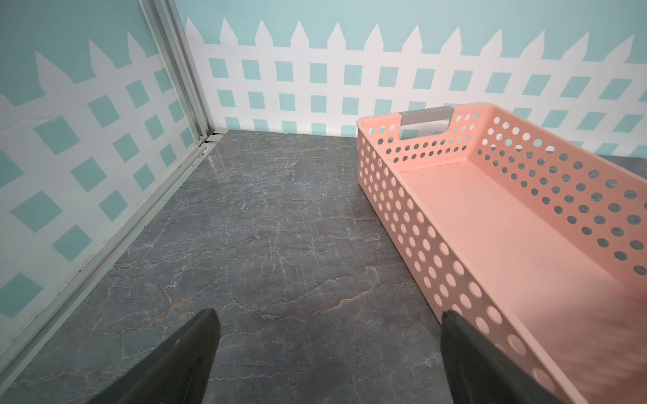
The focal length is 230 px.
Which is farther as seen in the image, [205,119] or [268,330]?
[205,119]

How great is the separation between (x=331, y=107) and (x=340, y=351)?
36.9cm

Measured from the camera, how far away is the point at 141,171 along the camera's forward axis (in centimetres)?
34.9

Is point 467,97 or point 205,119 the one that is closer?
point 467,97

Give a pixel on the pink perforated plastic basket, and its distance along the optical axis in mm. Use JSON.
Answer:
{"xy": [491, 228], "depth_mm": 262}

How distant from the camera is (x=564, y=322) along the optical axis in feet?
0.629

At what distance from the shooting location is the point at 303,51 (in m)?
0.376

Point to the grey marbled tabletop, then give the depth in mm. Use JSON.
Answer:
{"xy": [262, 228], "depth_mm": 264}

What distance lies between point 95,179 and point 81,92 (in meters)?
0.097

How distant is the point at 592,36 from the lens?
327mm

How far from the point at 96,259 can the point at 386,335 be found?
35.4 cm

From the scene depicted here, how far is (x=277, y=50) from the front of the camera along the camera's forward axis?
379 mm

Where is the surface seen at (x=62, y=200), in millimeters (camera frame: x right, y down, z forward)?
(-299, 6, 254)

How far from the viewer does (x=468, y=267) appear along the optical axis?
0.450ft

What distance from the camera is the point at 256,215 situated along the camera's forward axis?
27.8 cm

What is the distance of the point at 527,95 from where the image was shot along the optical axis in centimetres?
38.3

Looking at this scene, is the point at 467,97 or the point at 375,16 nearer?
the point at 375,16

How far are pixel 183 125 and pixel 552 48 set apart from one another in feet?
2.052

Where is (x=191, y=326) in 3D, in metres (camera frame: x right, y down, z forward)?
(-0.050, 0.045, 0.083)
